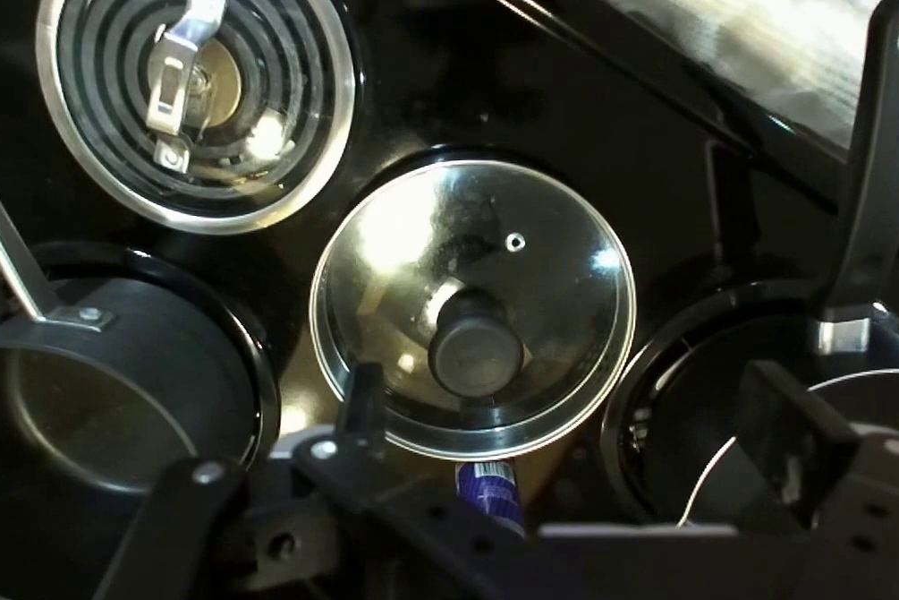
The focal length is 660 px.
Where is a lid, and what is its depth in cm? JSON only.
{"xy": [471, 292], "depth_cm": 41.8}
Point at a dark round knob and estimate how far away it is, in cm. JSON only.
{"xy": [476, 346], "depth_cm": 35.7}
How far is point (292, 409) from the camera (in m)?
0.479
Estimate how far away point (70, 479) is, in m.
0.466
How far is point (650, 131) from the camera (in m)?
0.397
